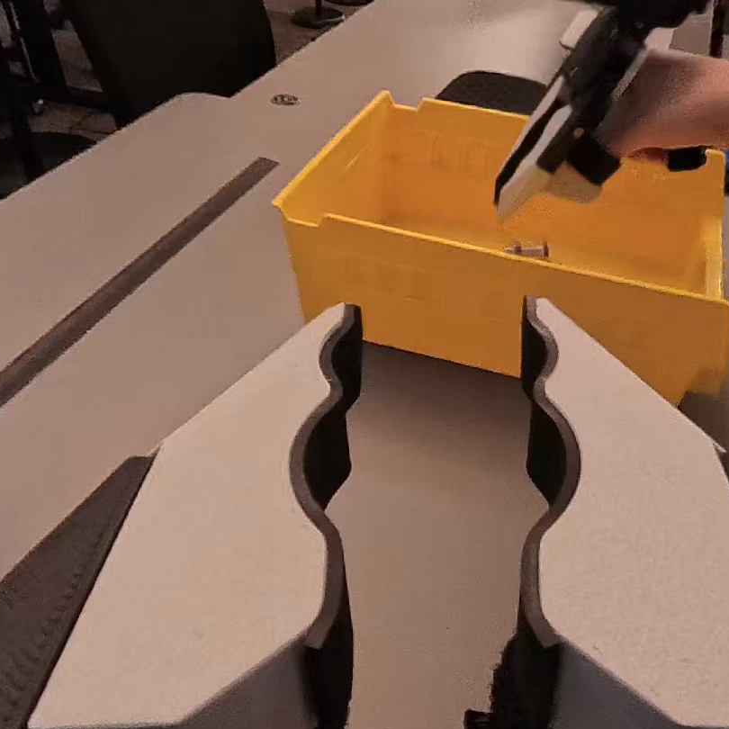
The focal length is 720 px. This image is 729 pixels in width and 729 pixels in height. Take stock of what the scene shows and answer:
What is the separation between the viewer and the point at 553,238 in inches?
23.88

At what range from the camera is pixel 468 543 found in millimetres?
388

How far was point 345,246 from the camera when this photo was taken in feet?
1.504

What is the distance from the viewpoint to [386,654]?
0.341 m

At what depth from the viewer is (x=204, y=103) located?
84.1 cm

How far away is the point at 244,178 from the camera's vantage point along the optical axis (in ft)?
2.323

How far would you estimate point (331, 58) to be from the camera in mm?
1054
